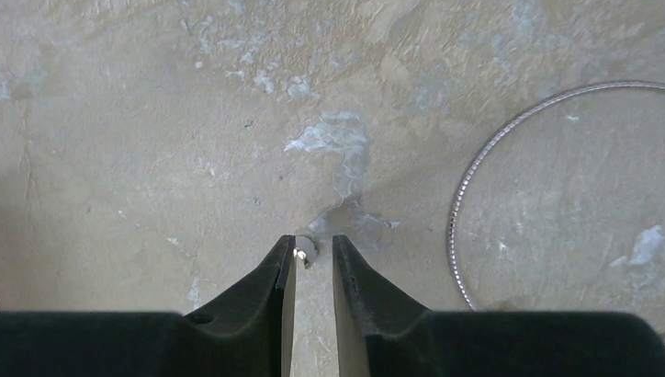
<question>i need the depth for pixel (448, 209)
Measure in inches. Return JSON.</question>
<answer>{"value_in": 6.3}</answer>
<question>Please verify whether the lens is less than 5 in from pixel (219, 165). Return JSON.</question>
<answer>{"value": false}</answer>
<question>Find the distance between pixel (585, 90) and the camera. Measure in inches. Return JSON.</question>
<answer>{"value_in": 5.6}</answer>
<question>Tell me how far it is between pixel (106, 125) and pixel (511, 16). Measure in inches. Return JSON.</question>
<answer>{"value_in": 6.6}</answer>
